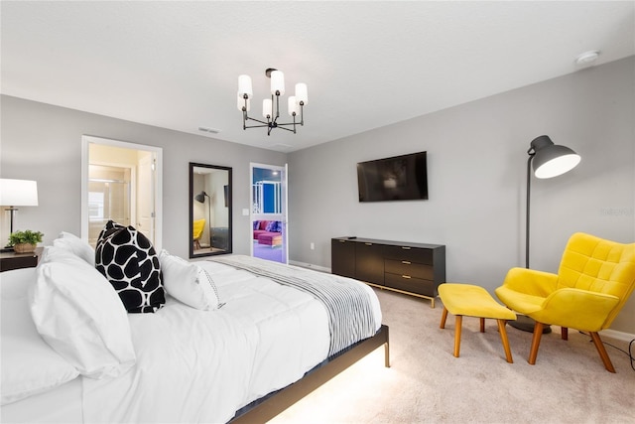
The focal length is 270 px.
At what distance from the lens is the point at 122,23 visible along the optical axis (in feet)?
6.09

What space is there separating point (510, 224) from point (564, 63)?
1.59 metres

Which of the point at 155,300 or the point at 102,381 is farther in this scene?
the point at 155,300

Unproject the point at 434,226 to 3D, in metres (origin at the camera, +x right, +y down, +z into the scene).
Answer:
(1.57, 0.20, 3.59)

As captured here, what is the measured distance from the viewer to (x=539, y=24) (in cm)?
193

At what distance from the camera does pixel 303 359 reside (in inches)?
54.8

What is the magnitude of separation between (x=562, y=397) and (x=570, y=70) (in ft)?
9.18

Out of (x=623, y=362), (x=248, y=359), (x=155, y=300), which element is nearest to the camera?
(x=248, y=359)

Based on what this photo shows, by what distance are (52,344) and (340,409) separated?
140 centimetres

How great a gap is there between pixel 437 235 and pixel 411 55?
225cm

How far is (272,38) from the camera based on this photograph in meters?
2.02

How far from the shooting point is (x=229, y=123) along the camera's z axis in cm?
391

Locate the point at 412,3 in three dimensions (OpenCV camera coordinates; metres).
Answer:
(0.61, -1.35, 1.72)

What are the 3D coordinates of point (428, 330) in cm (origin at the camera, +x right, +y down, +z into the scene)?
(107, 114, 257)

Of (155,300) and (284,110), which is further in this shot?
(284,110)

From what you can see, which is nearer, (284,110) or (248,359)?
(248,359)

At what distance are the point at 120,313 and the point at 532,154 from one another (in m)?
3.35

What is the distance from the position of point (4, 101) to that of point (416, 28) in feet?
14.0

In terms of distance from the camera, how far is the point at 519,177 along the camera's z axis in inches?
114

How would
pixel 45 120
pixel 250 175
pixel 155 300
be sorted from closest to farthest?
1. pixel 155 300
2. pixel 45 120
3. pixel 250 175

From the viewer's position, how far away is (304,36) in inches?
79.0

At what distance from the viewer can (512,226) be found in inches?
116

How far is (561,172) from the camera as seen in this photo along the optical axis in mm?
2367
